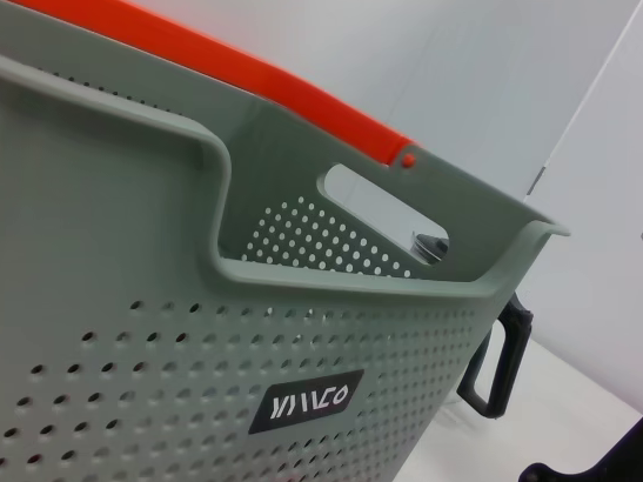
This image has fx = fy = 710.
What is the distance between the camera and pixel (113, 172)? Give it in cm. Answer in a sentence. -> The z-distance from the camera to pixel (113, 172) is 16.2 cm.
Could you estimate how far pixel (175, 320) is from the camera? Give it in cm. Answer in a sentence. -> In camera coordinates, pixel (175, 320) has a depth of 20.2 cm.
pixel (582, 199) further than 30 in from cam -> yes
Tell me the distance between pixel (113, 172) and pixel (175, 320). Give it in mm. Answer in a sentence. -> Between pixel (113, 172) and pixel (175, 320), the distance is 56 mm.
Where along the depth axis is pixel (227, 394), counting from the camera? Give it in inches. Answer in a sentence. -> Looking through the camera, pixel (227, 394) is about 9.3 in away.
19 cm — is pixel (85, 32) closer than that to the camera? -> no
